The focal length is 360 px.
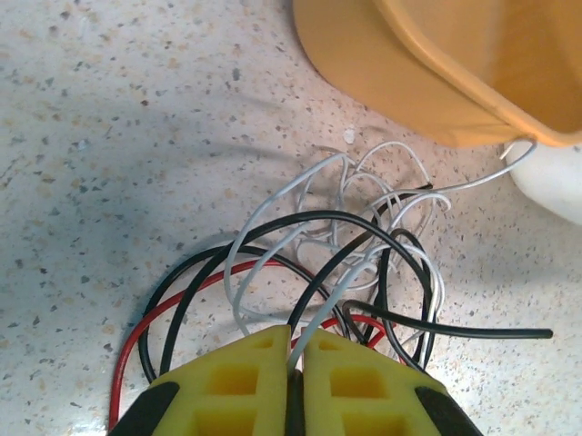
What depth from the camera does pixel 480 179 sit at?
0.683 feet

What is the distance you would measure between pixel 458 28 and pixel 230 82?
15.7cm

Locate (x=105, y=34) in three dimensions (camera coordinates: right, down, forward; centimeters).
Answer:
(-6.9, -6.8, 13.0)

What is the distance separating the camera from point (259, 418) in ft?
0.183

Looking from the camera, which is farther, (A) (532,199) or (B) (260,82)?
(A) (532,199)

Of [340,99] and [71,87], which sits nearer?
[71,87]

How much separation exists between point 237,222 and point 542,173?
0.625ft

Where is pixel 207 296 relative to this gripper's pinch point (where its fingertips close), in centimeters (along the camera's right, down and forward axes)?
(-3.5, -0.2, 5.2)

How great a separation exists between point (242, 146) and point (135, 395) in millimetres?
107

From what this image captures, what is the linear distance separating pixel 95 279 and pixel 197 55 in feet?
0.317

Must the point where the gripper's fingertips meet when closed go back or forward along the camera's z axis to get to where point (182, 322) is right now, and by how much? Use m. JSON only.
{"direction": "forward", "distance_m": 0.047}

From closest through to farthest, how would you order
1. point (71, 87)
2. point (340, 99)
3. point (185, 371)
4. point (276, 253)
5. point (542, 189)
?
point (185, 371)
point (71, 87)
point (276, 253)
point (340, 99)
point (542, 189)

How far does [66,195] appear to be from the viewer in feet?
0.404

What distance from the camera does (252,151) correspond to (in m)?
0.156

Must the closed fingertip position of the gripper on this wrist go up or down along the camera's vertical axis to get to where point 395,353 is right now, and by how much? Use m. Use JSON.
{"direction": "down", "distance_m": 0.039}

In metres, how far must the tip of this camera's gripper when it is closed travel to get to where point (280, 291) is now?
0.067

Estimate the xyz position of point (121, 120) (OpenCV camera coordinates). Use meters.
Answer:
(-0.064, -0.037, 0.132)

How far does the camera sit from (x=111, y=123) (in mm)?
130

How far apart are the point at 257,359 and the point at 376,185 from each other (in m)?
0.133

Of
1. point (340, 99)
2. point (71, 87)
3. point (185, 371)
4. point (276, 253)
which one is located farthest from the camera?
point (340, 99)

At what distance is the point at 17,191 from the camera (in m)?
0.117

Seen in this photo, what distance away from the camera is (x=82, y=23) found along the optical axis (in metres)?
0.127

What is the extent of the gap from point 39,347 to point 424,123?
7.32 inches

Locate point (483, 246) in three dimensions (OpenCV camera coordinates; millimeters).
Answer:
(124, 19, 227)

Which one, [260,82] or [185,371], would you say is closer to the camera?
[185,371]

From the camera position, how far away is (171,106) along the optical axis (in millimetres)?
140

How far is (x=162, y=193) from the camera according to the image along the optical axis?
0.138 m
